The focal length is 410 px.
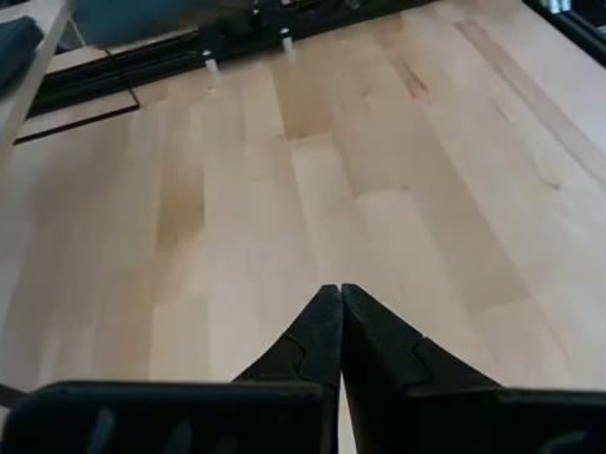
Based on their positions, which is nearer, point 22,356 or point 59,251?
point 22,356

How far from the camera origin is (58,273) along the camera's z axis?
0.383 metres

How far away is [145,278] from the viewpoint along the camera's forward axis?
1.181 feet

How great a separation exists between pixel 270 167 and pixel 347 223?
11.1 cm

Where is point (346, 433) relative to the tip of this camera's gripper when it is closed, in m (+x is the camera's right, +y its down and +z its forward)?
(0.017, 0.108, 0.142)

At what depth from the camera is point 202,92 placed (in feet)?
1.727

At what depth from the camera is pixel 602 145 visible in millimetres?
351

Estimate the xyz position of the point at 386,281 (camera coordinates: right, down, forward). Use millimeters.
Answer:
(64, 42, 311)

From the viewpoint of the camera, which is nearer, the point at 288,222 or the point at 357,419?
the point at 357,419

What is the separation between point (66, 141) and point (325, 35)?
36.7 cm

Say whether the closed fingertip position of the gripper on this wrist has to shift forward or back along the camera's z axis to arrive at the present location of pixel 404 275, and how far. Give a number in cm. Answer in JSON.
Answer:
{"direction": "forward", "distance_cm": 20.2}

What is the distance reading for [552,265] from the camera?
293mm

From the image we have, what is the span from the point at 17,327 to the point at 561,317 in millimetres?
432

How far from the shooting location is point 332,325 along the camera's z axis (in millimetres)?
77

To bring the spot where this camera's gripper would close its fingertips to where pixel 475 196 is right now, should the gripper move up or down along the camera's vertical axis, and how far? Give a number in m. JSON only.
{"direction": "up", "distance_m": 0.046}

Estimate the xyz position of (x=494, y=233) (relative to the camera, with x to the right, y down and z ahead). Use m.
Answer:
(0.150, 0.005, 0.319)

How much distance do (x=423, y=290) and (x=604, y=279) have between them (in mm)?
122

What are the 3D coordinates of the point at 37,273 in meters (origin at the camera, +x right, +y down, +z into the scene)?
(-0.256, 0.044, 0.389)

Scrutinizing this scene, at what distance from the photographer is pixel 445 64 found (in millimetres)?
465

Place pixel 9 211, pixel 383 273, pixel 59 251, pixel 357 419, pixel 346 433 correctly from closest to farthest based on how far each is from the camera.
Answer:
pixel 357 419
pixel 346 433
pixel 383 273
pixel 59 251
pixel 9 211

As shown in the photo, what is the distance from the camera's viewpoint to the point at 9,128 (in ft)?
0.914

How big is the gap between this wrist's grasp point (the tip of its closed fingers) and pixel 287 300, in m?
0.213

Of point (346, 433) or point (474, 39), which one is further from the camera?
point (474, 39)

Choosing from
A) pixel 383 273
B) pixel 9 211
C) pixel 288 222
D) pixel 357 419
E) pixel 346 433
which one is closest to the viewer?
pixel 357 419

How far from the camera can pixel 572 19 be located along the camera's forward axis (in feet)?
1.533

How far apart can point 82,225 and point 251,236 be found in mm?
189

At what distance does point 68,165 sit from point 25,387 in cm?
27.1
